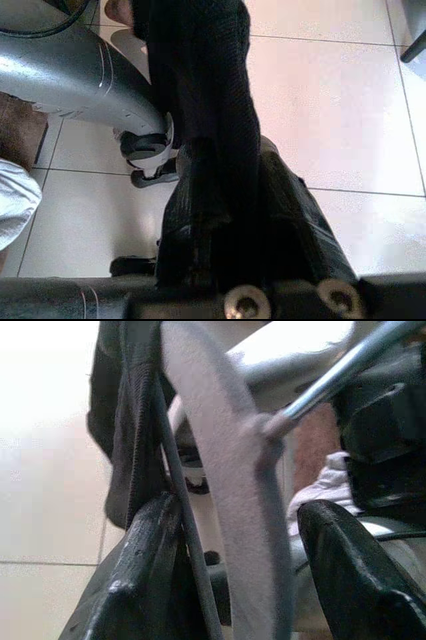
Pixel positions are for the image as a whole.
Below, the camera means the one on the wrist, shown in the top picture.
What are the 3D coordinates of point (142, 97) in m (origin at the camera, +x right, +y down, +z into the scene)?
(-0.094, -0.078, 0.340)

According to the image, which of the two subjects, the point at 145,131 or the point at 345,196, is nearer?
the point at 145,131

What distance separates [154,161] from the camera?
0.496 meters

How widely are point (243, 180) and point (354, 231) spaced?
77.1 cm

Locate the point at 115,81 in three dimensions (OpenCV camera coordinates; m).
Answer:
(-0.111, -0.085, 0.291)

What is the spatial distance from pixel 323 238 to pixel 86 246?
77.5cm

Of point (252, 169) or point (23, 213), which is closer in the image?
point (252, 169)

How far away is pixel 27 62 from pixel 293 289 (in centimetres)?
26.1

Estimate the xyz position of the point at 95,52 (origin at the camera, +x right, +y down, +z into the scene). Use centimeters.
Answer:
(-12.2, -10.7, 26.4)

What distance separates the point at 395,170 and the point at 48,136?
3.520ft

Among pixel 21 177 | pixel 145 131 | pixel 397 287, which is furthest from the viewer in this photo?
pixel 21 177

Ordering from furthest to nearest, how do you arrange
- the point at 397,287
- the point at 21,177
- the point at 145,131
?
the point at 21,177, the point at 145,131, the point at 397,287

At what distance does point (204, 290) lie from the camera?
63 millimetres

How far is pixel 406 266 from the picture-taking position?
0.667 m

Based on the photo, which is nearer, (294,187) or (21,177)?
(294,187)

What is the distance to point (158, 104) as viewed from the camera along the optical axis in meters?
0.382

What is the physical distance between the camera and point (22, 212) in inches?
25.79

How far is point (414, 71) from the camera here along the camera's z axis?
897 millimetres

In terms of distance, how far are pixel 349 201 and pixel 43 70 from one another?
0.768m

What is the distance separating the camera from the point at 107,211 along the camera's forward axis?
0.734m

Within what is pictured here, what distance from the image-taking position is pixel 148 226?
0.717m

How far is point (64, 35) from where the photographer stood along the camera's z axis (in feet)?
0.768
